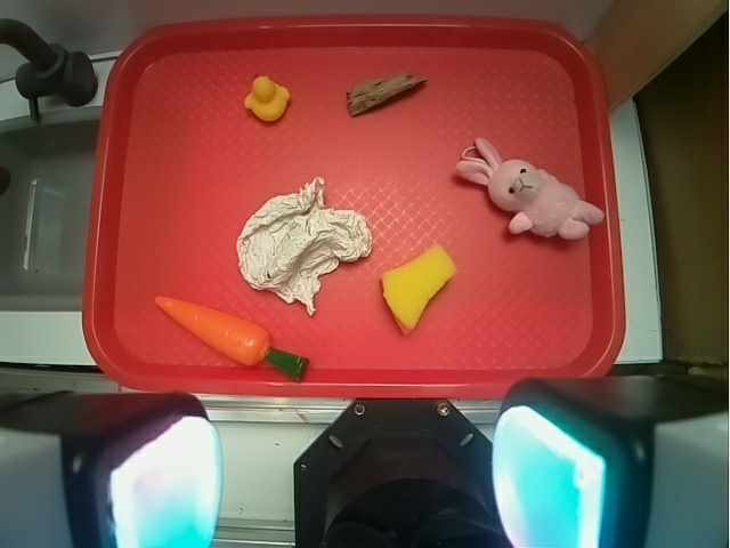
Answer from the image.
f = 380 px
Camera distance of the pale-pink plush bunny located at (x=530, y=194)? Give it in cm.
The camera is 26.4 cm from the pale-pink plush bunny located at (x=530, y=194).
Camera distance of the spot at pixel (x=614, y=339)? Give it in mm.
Its depth is about 275 mm.
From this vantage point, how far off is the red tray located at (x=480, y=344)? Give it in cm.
Around 29.4 cm.
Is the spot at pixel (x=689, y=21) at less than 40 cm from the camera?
Yes.
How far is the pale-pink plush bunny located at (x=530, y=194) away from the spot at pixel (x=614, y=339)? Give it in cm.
12.9 cm
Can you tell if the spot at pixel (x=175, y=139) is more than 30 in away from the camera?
No.
